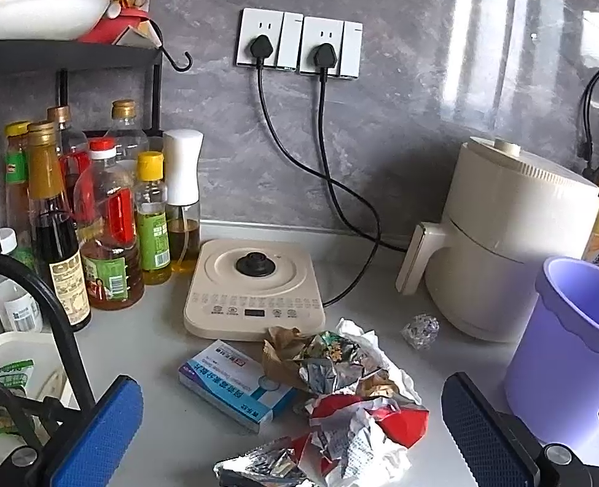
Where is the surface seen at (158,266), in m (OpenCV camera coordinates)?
(-0.198, 0.030, 0.505)

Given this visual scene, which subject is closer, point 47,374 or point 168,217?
point 47,374

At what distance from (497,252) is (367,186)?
0.25m

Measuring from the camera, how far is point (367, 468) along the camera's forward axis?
27.5cm

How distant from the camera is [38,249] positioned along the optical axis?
344mm

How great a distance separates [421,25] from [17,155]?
576mm

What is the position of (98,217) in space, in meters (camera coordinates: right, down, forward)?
(-0.236, -0.034, 0.401)

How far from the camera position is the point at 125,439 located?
0.09 metres

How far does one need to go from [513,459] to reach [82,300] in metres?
0.46

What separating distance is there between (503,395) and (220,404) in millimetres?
338

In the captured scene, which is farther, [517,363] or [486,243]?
[486,243]

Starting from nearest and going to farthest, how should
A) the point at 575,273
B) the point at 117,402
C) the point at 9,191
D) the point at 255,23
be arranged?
the point at 117,402 → the point at 9,191 → the point at 575,273 → the point at 255,23

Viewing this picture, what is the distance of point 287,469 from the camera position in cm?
25.1

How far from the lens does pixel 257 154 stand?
0.57m

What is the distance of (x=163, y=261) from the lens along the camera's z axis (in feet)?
1.67

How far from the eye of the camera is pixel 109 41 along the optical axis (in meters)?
0.29

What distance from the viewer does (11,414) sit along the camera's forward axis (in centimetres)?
17.1
